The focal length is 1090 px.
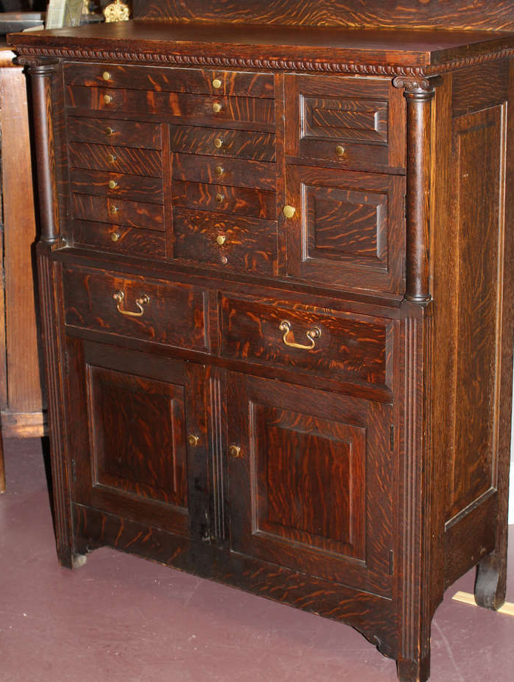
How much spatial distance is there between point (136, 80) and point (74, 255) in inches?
19.5

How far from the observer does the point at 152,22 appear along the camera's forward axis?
119 inches

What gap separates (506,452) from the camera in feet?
9.10

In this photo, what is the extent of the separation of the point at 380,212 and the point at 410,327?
0.25 meters

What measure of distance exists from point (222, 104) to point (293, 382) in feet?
2.15

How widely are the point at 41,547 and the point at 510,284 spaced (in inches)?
62.2

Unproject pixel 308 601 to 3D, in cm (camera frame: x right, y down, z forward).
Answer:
(12, 63, 266)

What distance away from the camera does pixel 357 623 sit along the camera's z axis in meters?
2.59

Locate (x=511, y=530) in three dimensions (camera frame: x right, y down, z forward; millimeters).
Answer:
(756, 561, 3245)

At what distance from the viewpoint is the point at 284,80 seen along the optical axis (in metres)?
2.35

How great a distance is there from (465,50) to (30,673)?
1.75m

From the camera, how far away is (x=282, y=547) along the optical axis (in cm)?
268

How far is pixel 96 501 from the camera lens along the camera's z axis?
3.03 meters

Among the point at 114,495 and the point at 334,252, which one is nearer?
the point at 334,252

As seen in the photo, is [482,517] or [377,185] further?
[482,517]

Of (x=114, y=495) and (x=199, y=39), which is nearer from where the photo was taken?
(x=199, y=39)

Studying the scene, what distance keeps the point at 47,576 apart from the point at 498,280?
1498mm

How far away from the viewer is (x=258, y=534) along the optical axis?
8.94 feet

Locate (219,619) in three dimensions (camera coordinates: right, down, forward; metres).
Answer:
(-0.10, 0.72, 2.84)

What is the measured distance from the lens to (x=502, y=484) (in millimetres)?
2788

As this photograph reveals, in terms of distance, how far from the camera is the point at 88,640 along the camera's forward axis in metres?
2.78
